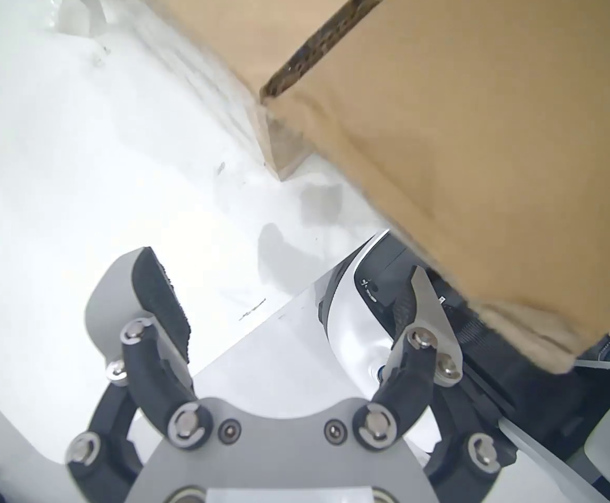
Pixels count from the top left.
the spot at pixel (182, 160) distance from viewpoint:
240 millimeters
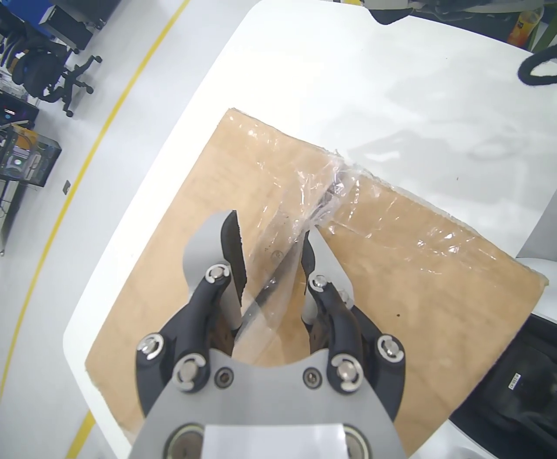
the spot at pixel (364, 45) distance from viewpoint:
313 millimeters
